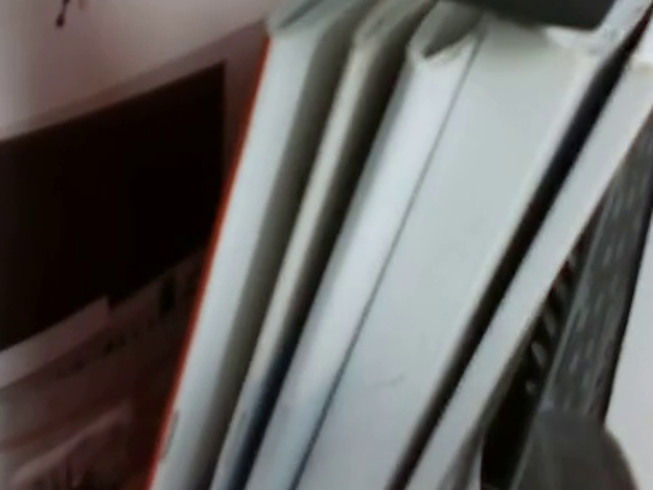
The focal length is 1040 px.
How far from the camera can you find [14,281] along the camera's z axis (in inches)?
9.09

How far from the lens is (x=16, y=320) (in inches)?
9.32

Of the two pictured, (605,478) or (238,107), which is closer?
(605,478)

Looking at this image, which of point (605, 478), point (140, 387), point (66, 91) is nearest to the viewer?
point (605, 478)

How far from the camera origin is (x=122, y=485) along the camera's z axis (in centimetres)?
30.2

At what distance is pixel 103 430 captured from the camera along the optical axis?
28.3 cm

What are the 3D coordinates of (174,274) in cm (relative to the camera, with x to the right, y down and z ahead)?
(-4.1, 0.8, 28.2)

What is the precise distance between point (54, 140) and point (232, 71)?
0.062 m

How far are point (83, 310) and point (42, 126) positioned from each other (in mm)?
55

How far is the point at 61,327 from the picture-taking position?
25.0 cm

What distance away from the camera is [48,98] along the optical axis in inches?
8.56

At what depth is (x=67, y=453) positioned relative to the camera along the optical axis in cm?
27.3

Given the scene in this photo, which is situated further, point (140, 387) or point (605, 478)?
point (140, 387)

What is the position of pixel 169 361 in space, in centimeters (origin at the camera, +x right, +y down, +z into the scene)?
(-4.5, 3.3, 29.7)

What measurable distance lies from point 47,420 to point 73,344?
0.020m

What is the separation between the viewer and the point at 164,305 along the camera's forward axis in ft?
0.930

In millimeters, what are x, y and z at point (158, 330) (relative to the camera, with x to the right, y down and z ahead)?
(-46, 24, 287)

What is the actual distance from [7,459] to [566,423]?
18.2 centimetres

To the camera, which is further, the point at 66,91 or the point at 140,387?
the point at 140,387

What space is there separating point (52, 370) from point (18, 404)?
1.1 cm

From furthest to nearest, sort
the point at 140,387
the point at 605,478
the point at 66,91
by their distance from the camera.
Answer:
the point at 140,387 → the point at 66,91 → the point at 605,478

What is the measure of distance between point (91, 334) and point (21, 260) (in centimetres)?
3.7

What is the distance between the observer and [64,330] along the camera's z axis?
252 millimetres
